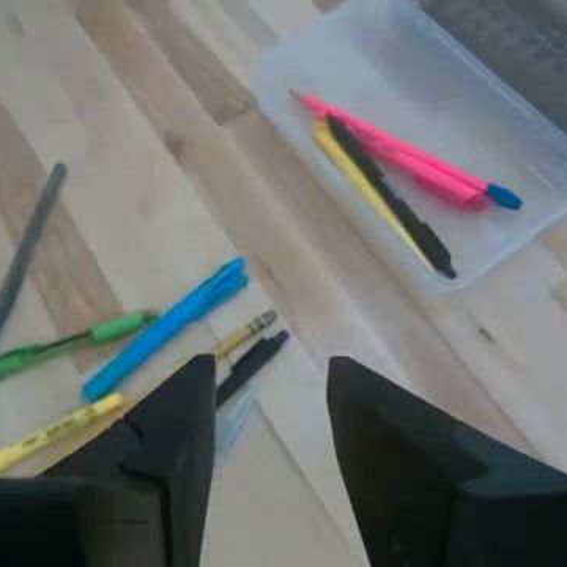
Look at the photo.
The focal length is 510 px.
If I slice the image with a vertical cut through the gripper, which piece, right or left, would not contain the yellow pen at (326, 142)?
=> left
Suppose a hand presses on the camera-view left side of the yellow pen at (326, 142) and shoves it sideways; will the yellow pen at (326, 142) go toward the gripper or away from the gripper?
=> away from the gripper
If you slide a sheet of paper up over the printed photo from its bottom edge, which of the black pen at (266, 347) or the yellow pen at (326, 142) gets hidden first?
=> the black pen
